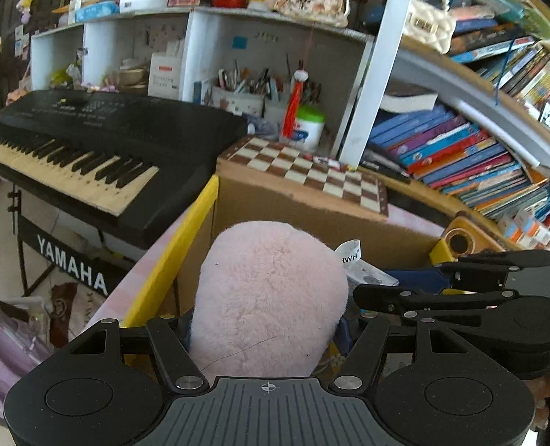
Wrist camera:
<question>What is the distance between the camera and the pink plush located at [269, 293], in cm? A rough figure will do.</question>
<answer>10 centimeters</answer>
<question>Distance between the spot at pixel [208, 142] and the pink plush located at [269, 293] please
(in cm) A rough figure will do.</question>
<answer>41 centimeters</answer>
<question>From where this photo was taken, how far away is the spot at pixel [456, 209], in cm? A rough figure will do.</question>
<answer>53 centimeters</answer>
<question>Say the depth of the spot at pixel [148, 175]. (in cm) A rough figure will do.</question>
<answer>39 centimeters</answer>
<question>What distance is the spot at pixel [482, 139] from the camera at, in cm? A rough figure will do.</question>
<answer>47 centimeters</answer>
